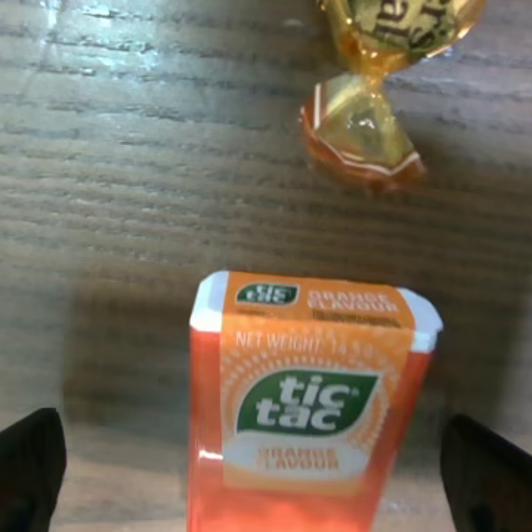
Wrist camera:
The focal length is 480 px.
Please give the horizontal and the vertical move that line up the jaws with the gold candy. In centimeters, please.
right: 1.9; up: 7.5
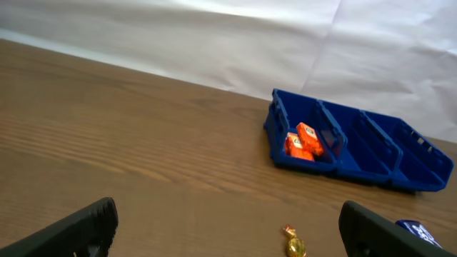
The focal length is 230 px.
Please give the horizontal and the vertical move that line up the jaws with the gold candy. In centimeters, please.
right: 7.6; down: 16.4
